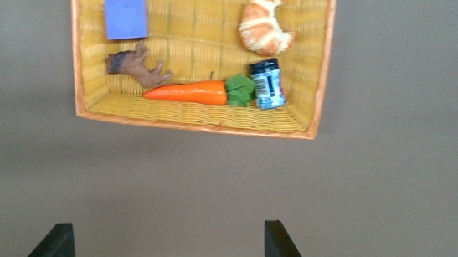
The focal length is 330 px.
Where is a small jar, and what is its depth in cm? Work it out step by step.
Pixel: (267, 84)
Edges: (263, 60), (272, 108)
Span in the image = √((272 - 263)² + (108 - 60)²) = 49 px
Actual span ≈ 7.9 cm
Depth = focal length · actual span / span in the image = 330 · 7.9 / 49 = 53.2 cm
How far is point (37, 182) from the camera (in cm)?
60.8
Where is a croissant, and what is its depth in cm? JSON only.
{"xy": [265, 26], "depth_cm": 50.3}
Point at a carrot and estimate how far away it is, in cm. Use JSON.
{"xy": [186, 93], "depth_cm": 54.5}
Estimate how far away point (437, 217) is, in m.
0.602
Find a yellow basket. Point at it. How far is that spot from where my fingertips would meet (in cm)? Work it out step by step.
Where the fingertips would meet: pixel (170, 226), depth ≈ 16.4 cm
Yellow basket: pixel (82, 23), depth ≈ 49.7 cm
Forward = object depth - fingertip depth = 49.7 - 16.4 = 33.3 cm
Right of the fingertips ≈ -15.8 cm
Down from the fingertips ≈ -19.0 cm
Distance = √(forward² + right² + down²) = √(33.3² + (-15.8)² + (-19.0)²) = 41.5 cm
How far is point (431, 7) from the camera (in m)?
0.533
